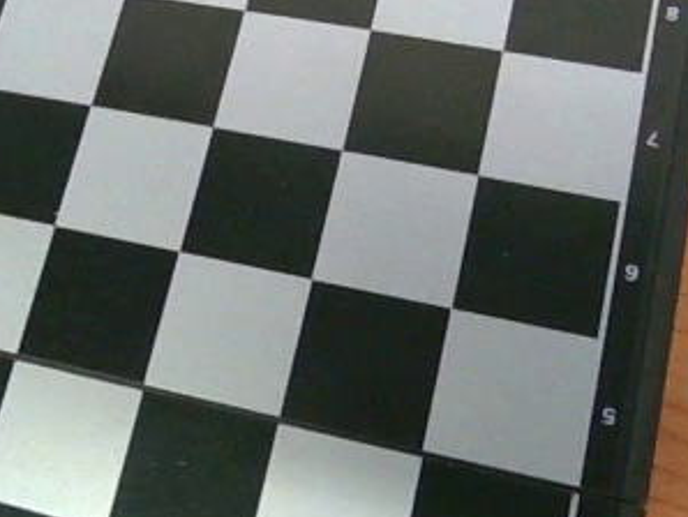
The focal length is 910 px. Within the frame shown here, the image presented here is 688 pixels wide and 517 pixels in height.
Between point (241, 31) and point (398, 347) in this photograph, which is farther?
point (241, 31)

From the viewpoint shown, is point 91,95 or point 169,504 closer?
point 169,504

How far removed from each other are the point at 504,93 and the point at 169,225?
3.31 inches

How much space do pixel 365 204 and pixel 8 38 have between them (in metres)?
0.102

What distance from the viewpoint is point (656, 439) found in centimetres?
21.0

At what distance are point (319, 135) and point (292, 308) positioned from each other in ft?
0.138

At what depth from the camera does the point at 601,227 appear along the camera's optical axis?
20.7 centimetres

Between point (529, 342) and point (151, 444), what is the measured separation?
3.38 inches

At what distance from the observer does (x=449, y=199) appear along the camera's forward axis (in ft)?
0.687

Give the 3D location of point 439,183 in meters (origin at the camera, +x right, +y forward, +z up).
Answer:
(0.021, 0.211, 0.017)

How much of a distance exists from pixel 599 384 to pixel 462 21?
9.0 cm

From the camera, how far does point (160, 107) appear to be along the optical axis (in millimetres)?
218

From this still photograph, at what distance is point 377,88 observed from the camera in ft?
0.712

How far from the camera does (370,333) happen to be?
7.95 inches

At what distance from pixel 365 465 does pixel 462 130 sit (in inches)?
3.13

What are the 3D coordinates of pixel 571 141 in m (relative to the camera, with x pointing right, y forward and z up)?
(0.051, 0.212, 0.026)

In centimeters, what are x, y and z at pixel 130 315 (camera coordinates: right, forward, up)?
(-4.9, 20.5, -1.3)

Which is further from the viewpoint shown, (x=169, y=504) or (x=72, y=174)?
(x=72, y=174)

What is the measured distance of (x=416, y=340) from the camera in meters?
0.201

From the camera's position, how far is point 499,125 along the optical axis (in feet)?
0.701

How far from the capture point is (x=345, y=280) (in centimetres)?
20.5
